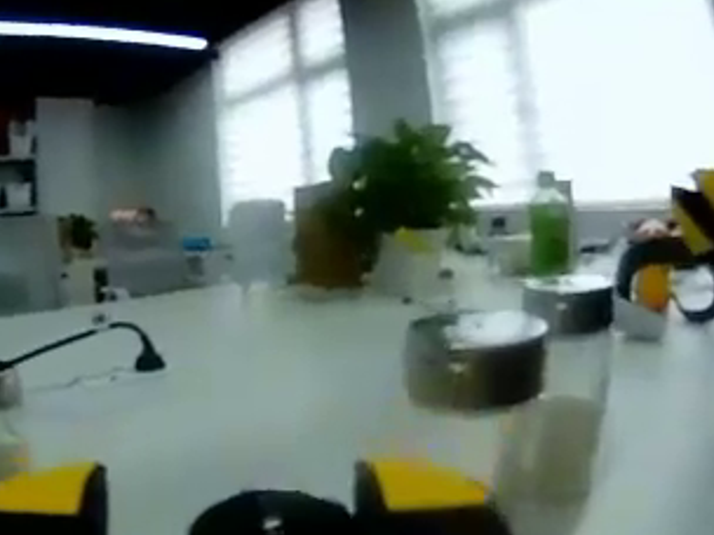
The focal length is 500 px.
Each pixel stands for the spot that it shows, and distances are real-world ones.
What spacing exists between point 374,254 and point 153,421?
0.75m

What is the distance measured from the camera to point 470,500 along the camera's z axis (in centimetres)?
9.9

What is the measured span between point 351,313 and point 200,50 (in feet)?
14.24

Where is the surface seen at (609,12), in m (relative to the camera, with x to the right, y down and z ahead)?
(1.377, -1.229, 2.026)

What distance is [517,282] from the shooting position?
104.5 cm

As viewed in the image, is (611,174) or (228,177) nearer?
(611,174)

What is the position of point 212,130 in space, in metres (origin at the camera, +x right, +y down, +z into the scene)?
(-1.358, -1.332, 4.445)

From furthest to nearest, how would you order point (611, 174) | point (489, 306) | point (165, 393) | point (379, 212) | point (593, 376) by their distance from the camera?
point (611, 174) > point (379, 212) > point (489, 306) > point (165, 393) > point (593, 376)

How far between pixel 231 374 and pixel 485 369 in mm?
407

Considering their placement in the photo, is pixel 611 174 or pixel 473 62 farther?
pixel 473 62

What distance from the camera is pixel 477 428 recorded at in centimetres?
35.6

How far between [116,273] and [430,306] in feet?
5.62

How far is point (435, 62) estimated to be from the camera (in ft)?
9.16

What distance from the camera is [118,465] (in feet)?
0.96

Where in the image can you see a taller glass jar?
(487,397)

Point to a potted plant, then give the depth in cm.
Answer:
(409,191), 100.7 cm

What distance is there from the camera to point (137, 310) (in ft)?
3.06

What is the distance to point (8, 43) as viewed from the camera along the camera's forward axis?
343.6 cm

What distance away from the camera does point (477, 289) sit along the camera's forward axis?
993mm
